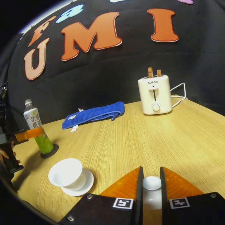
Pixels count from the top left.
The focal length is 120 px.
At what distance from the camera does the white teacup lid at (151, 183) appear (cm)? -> Roughly 10.2 cm.
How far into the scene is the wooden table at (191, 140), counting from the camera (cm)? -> Close to 23.3 cm.
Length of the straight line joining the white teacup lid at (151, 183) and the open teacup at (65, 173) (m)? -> That's roughly 0.153 m.
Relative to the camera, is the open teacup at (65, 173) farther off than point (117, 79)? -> No.
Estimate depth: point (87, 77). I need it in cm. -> That's 70.7 cm.
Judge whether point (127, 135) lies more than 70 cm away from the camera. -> No.
